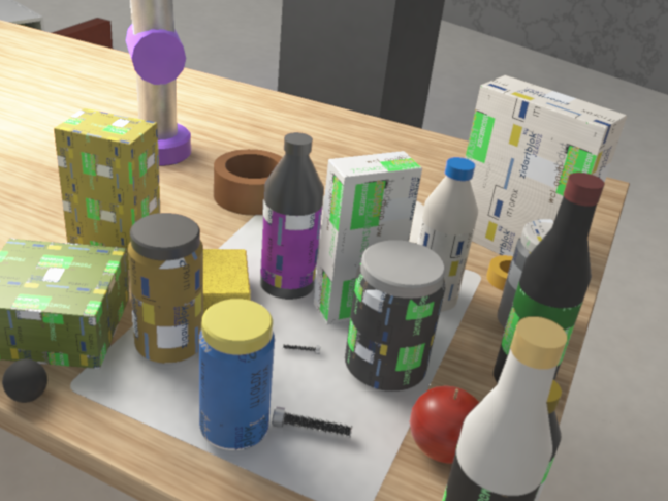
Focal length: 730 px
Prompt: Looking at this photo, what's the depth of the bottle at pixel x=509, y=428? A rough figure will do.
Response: roughly 48 cm

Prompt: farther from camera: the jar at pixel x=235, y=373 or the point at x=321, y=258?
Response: the point at x=321, y=258

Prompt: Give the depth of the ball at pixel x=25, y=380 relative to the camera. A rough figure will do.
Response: roughly 65 cm

